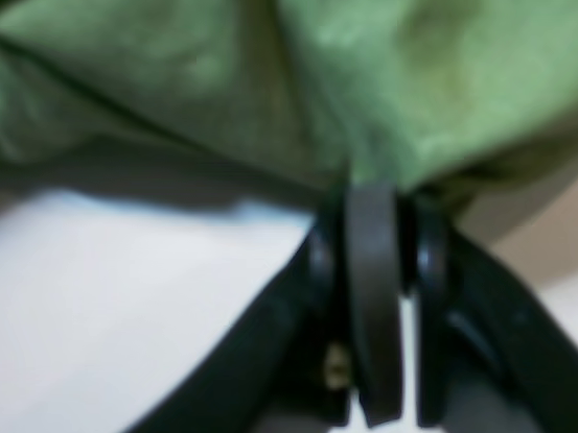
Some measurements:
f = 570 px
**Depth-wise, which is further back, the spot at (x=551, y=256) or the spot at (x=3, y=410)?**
The spot at (x=3, y=410).

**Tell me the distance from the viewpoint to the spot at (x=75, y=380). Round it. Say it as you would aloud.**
Six inches.

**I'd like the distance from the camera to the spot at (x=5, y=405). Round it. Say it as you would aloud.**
Six inches.

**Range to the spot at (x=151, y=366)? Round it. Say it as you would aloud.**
Six inches.

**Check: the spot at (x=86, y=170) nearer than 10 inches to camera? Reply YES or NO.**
YES.

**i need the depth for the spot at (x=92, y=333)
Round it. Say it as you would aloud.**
Six inches.

